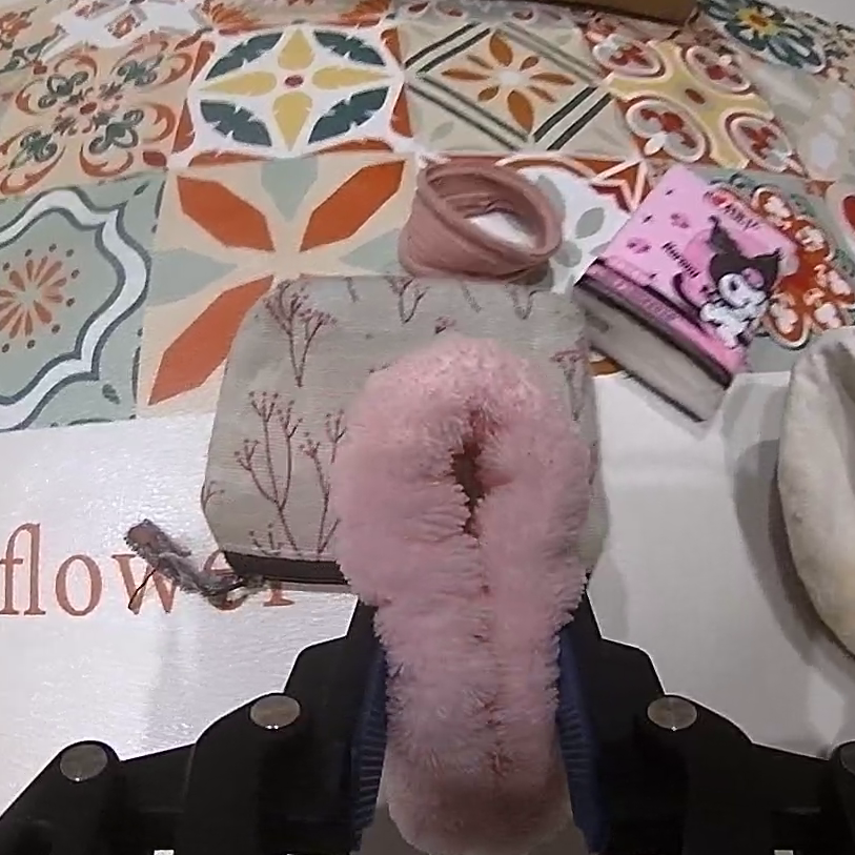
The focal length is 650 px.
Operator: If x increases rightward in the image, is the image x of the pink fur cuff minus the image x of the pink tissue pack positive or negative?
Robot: Negative.
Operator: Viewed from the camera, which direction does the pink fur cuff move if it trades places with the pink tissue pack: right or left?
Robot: Right.
